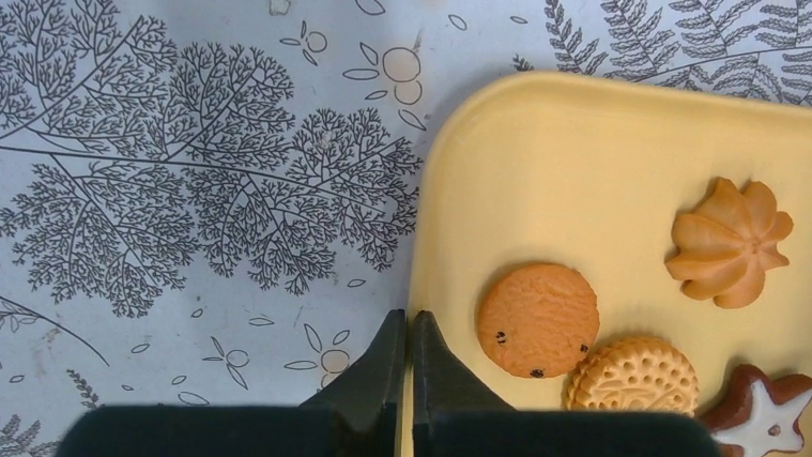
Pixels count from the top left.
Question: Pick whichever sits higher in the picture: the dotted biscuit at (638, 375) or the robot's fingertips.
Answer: the robot's fingertips

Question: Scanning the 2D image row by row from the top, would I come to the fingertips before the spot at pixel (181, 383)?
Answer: yes

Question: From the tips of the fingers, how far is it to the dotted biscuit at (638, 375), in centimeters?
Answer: 8.2

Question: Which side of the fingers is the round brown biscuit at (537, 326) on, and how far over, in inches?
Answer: right 1.6

